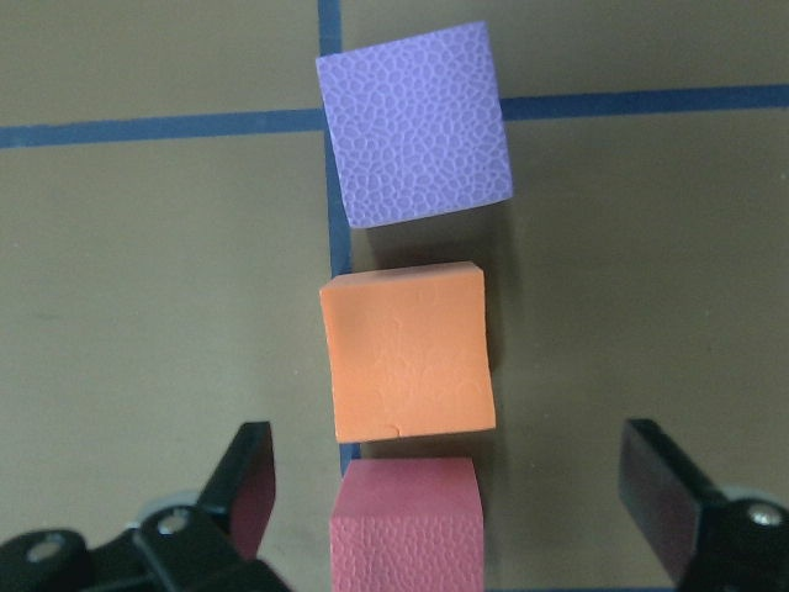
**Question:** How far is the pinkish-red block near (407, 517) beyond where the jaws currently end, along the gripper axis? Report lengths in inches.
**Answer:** 2.1 in forward.

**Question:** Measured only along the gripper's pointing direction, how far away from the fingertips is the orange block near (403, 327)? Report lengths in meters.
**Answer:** About 0.057 m along the axis.

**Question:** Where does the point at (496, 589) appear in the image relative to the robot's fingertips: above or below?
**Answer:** The point at (496, 589) appears below the robot's fingertips in the image.

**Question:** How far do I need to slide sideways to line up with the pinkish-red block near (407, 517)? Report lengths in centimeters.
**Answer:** Approximately 1.2 cm to the left.

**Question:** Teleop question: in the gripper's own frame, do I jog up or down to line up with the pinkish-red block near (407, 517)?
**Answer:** It's down.

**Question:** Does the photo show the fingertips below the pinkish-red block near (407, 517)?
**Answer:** No.

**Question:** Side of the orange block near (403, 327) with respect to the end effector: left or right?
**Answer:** Hmm, left.

